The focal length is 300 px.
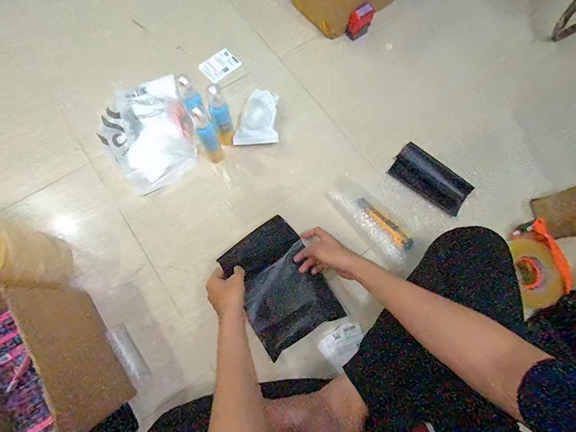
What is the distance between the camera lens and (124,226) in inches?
28.95

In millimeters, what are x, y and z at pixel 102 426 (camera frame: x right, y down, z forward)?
(-341, 388, 562)

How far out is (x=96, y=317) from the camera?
0.652 m

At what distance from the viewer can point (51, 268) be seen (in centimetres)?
63.7

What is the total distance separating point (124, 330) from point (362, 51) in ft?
3.175

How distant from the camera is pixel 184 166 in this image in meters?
0.779

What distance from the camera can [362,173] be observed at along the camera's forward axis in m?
0.792

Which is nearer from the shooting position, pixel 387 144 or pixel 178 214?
pixel 178 214

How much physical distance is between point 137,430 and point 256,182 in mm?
588

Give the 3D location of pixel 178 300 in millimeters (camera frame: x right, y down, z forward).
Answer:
(-247, 190, 689)

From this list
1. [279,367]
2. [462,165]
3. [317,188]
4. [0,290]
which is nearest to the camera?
[0,290]

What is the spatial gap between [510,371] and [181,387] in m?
0.562

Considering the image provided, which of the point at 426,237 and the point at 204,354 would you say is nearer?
the point at 204,354

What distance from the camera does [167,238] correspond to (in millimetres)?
742

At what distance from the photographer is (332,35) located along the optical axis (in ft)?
3.036

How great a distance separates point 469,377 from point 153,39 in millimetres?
1152

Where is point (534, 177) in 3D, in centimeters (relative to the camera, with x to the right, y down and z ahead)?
(62.5, -9.7, 77.3)

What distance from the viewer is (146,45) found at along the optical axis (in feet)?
3.122

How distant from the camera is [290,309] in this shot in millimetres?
681

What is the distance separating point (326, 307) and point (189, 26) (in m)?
0.936

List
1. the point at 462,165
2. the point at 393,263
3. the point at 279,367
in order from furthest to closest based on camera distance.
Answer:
the point at 462,165 → the point at 393,263 → the point at 279,367

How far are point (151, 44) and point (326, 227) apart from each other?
2.614 ft

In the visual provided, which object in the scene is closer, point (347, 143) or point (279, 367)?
point (279, 367)
